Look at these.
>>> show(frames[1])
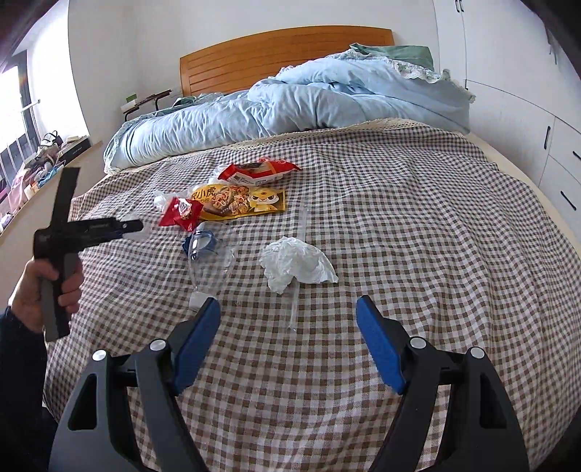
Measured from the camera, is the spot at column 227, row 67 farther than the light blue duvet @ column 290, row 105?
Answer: yes
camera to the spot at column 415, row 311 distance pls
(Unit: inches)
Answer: ~7.7 in
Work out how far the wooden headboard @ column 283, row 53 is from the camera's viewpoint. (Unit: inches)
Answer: ~48.9 in
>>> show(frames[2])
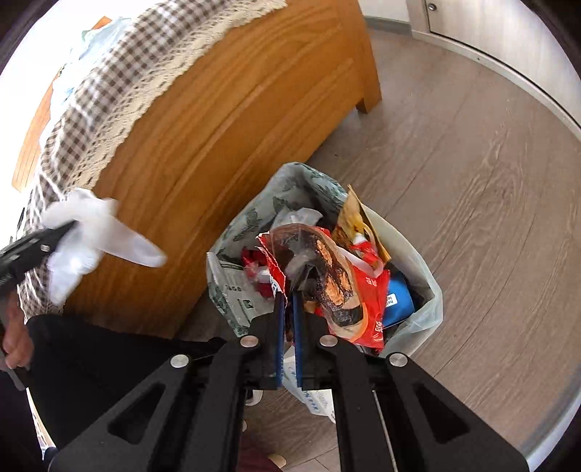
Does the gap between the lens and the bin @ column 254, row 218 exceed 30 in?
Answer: no
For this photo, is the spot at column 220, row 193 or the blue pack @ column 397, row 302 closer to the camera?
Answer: the blue pack @ column 397, row 302
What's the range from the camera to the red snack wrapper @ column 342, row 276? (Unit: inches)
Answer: ~5.1 in
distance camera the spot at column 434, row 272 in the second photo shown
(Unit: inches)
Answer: ~13.3 in
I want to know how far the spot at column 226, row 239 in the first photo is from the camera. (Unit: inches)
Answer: ~12.8 in
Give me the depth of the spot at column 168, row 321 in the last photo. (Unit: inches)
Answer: ~17.5 in
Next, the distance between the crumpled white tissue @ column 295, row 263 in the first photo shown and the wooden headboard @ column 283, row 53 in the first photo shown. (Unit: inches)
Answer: ~68.2 in
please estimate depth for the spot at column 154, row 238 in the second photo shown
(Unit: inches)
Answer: ~11.7 in
